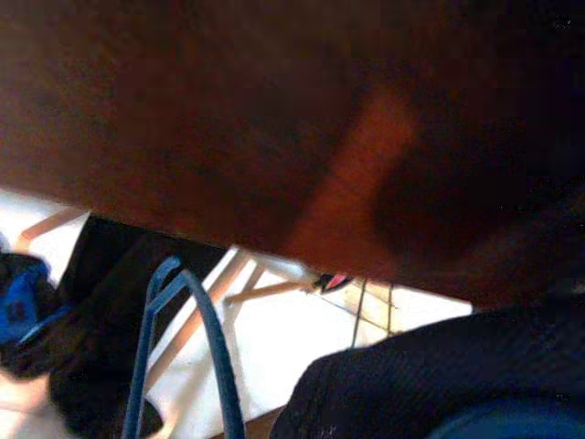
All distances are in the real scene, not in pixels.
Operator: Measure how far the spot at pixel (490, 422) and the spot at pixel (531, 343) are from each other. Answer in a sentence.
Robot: The spot at pixel (490, 422) and the spot at pixel (531, 343) sit about 1.8 cm from each other.
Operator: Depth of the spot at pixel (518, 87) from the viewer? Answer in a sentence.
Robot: The camera is separated from the spot at pixel (518, 87) by 11.7 cm.
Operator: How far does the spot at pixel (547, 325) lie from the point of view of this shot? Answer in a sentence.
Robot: The distance between the camera and the spot at pixel (547, 325) comes out to 7.5 cm.
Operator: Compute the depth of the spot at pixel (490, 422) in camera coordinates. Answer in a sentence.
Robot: The spot at pixel (490, 422) appears at a camera distance of 7.0 cm.
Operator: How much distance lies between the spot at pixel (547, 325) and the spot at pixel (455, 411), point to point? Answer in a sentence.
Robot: The real-world distance between the spot at pixel (547, 325) and the spot at pixel (455, 411) is approximately 2.6 cm.
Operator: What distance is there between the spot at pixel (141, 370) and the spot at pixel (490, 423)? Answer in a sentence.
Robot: As the crow flies, the spot at pixel (141, 370) to the spot at pixel (490, 423) is 10.6 cm.
